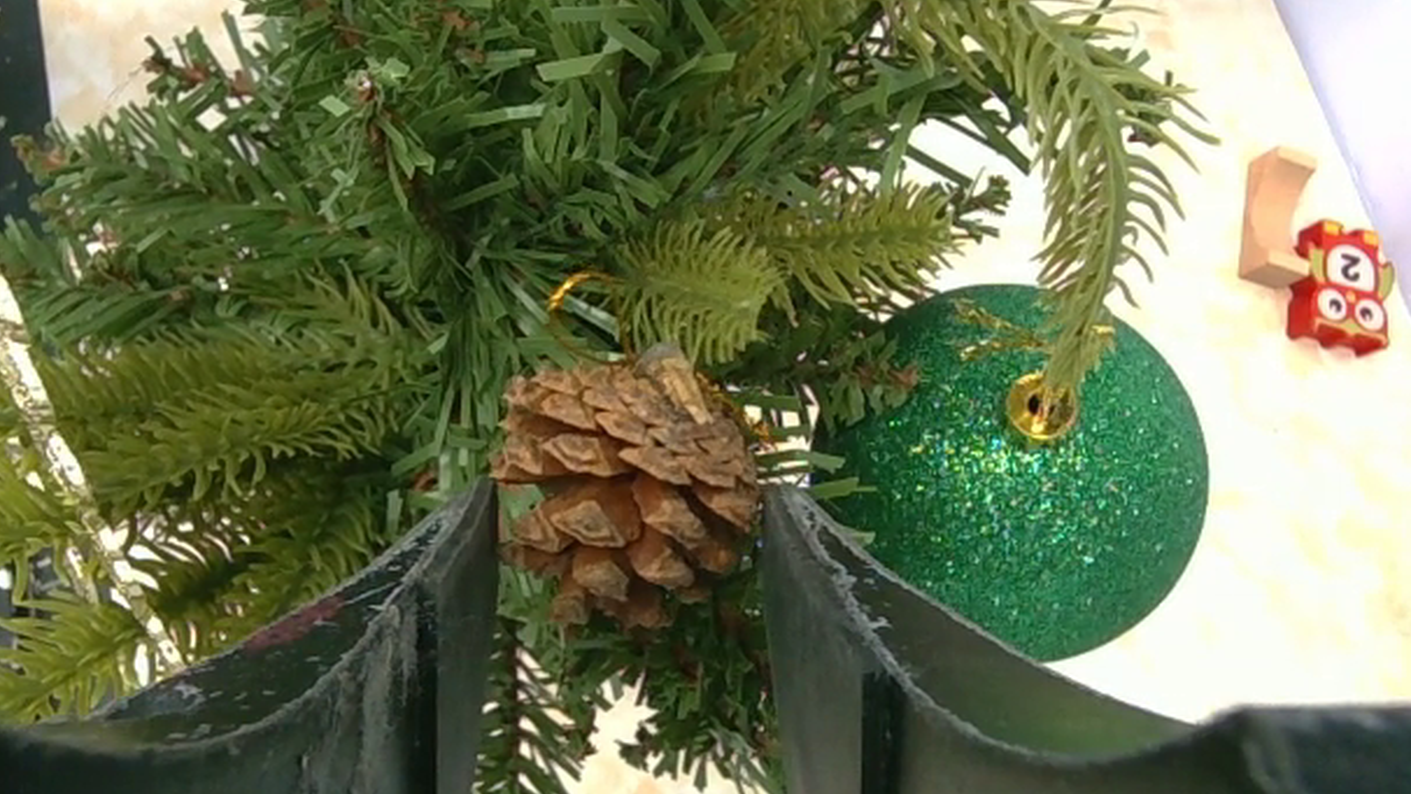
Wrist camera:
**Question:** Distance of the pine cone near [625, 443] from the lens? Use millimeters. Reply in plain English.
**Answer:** The pine cone near [625, 443] lies at roughly 139 mm from the camera.

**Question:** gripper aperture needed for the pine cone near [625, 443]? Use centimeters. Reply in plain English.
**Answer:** The pine cone near [625, 443] measures 3.3 cm across.

